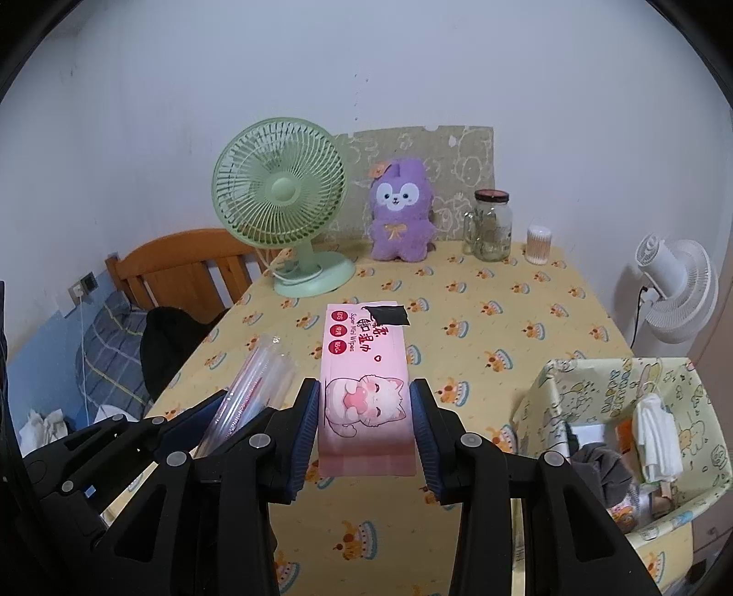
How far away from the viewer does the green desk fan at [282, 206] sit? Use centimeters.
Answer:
38.6 cm
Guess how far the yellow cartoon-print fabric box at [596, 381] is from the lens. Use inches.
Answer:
6.8 in
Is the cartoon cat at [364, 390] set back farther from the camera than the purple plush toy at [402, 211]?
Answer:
no
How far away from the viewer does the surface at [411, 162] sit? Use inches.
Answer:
21.1 in
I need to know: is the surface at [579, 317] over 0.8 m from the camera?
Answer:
no
